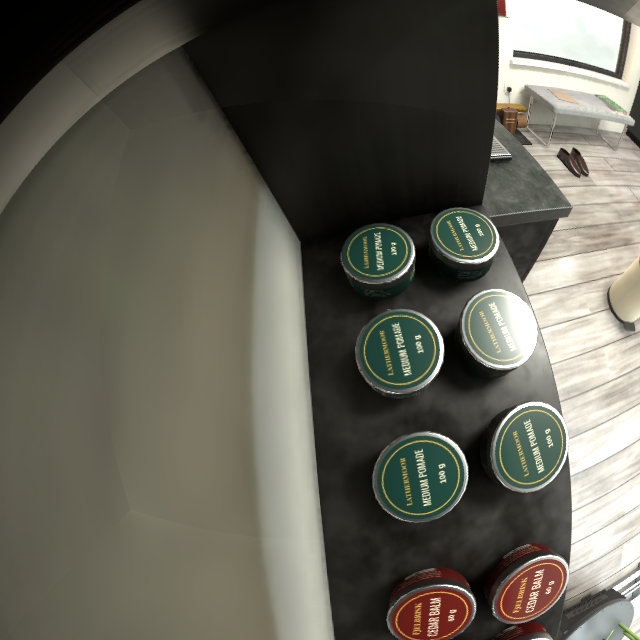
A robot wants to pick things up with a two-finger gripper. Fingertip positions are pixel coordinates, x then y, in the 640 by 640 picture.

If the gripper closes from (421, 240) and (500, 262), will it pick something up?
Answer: Yes

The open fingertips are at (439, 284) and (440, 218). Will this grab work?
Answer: No

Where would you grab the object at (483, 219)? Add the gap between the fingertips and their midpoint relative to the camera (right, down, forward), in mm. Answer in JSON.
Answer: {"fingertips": [[421, 240], [500, 262]], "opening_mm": 90, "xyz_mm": [149, -73, 264]}

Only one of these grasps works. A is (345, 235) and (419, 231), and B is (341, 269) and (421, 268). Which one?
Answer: B

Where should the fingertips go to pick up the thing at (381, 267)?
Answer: [[339, 275], [422, 260]]

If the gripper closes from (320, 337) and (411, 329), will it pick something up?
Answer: No

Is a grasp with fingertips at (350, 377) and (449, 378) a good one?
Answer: Yes

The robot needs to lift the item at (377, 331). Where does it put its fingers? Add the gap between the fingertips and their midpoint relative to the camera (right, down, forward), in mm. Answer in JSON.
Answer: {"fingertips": [[352, 364], [449, 353]], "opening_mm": 88, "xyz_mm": [72, 35, 241]}

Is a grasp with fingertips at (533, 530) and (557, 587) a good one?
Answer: Yes

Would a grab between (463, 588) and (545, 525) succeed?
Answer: No

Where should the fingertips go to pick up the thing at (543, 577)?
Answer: [[480, 607], [559, 544]]

